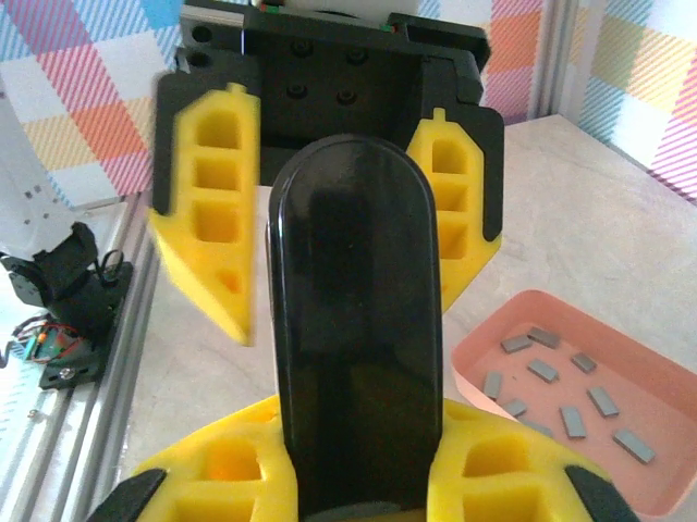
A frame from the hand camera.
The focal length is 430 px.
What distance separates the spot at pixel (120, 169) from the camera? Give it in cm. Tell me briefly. The spot at pixel (120, 169) is at a depth of 75.0cm.
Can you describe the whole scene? A glossy black object with a rounded end stands upright between yellow gripper fingers at the bottom of the view, while another yellow-fingered gripper faces it from above. On the pale work surface to the right is a salmon-coloured tray holding small grey rectangular pieces. Metal rails and part of a robot mount with wires are on the left, and colourful checked fabric or paper covers the background.
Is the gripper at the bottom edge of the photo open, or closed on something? Closed on a black object
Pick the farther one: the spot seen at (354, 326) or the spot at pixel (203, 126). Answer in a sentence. Ranking the spot seen at (354, 326) and the spot at pixel (203, 126) by depth, the farther comes out as the spot at pixel (203, 126).
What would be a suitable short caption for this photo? Yellow-fingered grippers around a glossy black object
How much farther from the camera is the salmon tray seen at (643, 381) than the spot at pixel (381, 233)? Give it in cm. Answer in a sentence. Relative to the camera, the salmon tray seen at (643, 381) is deeper than the spot at pixel (381, 233) by 30.2cm.
